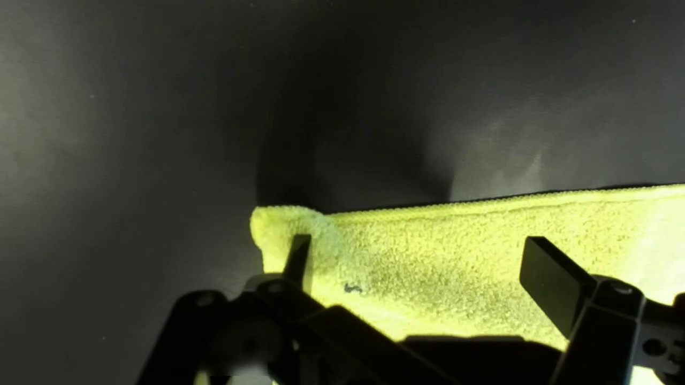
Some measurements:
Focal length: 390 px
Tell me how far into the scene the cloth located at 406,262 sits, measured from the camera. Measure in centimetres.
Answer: 18.9 cm
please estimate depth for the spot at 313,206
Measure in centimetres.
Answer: 18.0 cm
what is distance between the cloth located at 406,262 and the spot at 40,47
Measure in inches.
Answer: 6.7 in
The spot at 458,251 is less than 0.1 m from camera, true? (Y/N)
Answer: N
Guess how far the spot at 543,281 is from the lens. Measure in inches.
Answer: 5.6 in
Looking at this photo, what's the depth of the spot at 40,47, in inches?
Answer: 5.6 in
